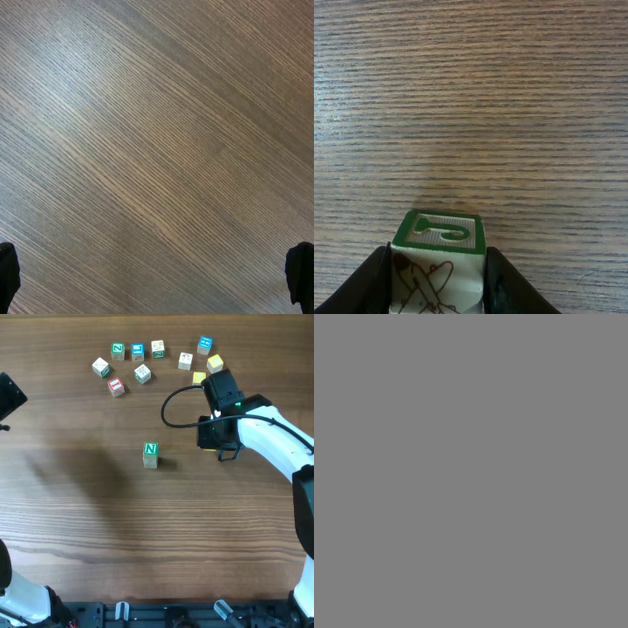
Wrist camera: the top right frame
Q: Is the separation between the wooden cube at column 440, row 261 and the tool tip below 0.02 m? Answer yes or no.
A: yes
